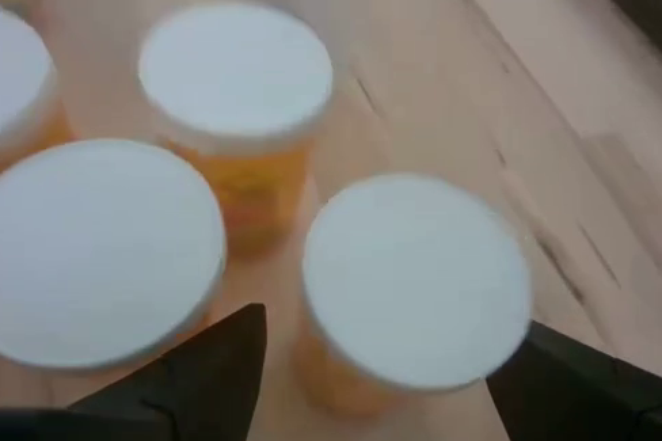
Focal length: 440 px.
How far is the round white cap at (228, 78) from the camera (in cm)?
10.0
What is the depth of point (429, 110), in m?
0.20
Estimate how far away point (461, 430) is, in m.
0.14
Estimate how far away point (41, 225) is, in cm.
7.8
